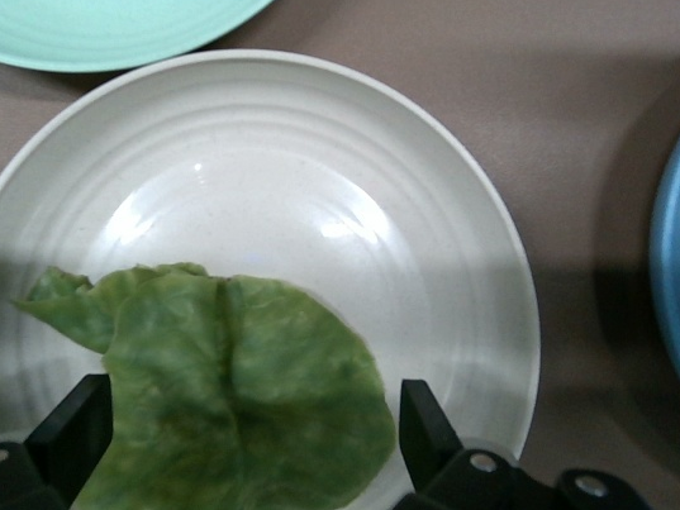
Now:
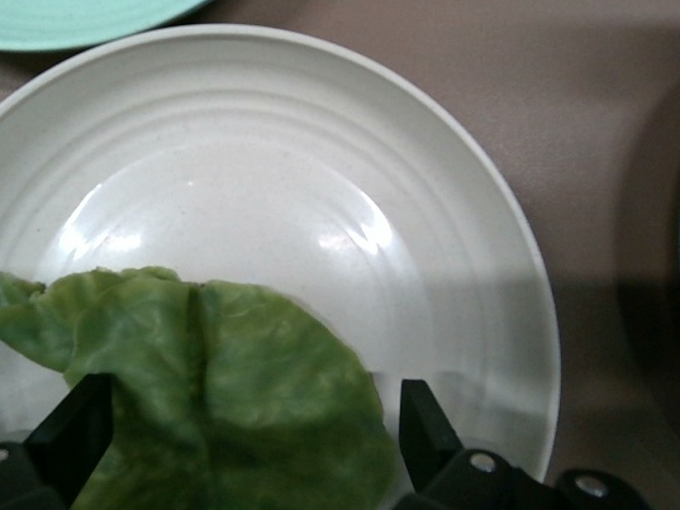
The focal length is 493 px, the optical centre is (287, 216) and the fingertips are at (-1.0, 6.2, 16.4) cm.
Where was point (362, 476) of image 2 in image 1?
[368, 445]
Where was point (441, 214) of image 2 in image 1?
[440, 218]
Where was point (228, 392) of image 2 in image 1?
[252, 373]
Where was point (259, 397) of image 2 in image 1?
[279, 377]
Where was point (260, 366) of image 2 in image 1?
[280, 350]
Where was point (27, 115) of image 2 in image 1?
[73, 129]
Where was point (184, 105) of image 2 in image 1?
[212, 118]
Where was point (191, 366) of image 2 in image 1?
[219, 350]
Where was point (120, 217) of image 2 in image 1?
[155, 217]
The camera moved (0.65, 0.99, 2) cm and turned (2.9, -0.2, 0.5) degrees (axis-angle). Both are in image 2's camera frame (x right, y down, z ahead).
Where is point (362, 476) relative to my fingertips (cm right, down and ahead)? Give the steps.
Match in image 1: (368, 445)
Lens distortion: small, but the parallax is too slight for a reliable depth
Depth by eye ~ 15.0 cm
Right of the camera = (x - centre x) * depth / focal length = (362 - 287) * 15.0 / 493 = 2.3 cm
Down from the camera = (y - centre y) * depth / focal length = (476 - 216) * 15.0 / 493 = 7.9 cm
Offset = (right, down, depth) - fingertips = (2.3, 7.9, 15.0) - (-1.0, 6.2, 16.4) = (3.3, 1.7, -1.4) cm
Would the fingertips close on that exact spot? maybe
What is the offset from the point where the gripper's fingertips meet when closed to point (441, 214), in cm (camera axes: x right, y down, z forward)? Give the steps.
Match in image 1: (440, 218)
Lens distortion: small
Without the rotation = (440, 218) rotated by (-2.9, 0.2, -0.5) degrees = (442, 242)
Parallax in y = 242 - 214 = 28 px
Pixels from centre = 242 - 216 = 26 px
Depth = (focal length * move down - pixels from centre * move ahead) / parallax = (493 * 0.99 - 26 * 2) / 28 = (488.07 - 52) / 28 = 436.07 / 28 = 15.6 cm
Right of the camera = (x - centre x) * depth / focal length = (441 - 287) * 15.6 / 493 = 4.9 cm
Down from the camera = (y - centre y) * depth / focal length = (214 - 216) * 15.6 / 493 = -0.1 cm
Offset = (right, down, depth) - fingertips = (4.9, -0.1, 15.6) - (-1.0, 6.2, 16.4) = (5.9, -6.3, -0.8) cm
Would the fingertips close on that exact spot? no
